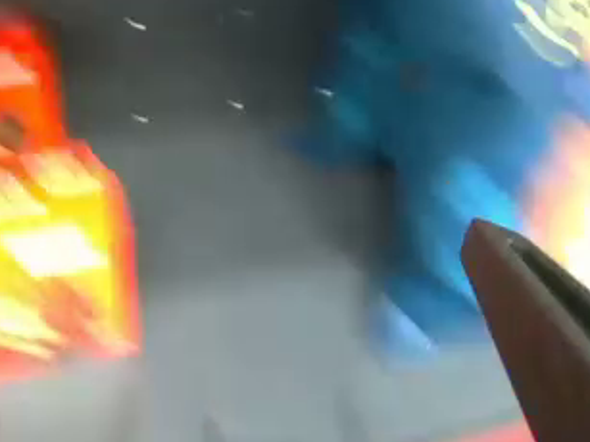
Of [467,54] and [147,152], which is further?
[147,152]

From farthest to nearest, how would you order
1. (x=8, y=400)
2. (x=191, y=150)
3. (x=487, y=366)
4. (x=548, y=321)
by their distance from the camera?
(x=191, y=150) → (x=487, y=366) → (x=8, y=400) → (x=548, y=321)

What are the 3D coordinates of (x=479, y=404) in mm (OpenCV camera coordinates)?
(99, 101, 365)

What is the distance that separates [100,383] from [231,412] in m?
0.072

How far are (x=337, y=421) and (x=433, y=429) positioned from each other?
5.1cm

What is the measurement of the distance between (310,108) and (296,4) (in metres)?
0.087

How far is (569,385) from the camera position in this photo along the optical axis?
0.315 feet

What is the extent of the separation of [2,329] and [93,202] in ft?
0.279

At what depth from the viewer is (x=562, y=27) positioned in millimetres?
339

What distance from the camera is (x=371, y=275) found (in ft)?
1.388

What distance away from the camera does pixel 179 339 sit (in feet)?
1.173

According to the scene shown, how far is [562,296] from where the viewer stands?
0.108 metres

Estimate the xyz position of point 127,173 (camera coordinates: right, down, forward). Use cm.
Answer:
(-12.2, -3.5, 45.2)

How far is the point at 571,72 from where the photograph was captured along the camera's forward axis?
1.114 feet

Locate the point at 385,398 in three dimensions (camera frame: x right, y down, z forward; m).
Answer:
(0.048, 0.098, 0.357)

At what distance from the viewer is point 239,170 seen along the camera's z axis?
1.570 feet

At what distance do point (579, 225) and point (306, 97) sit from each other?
0.245 meters

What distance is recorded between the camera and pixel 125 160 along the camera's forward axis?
1.512 ft

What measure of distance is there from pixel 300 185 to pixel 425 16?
149 millimetres

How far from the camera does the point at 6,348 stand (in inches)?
12.10

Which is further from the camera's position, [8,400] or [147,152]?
[147,152]

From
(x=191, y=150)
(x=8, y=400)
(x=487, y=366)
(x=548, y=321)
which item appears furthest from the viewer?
(x=191, y=150)
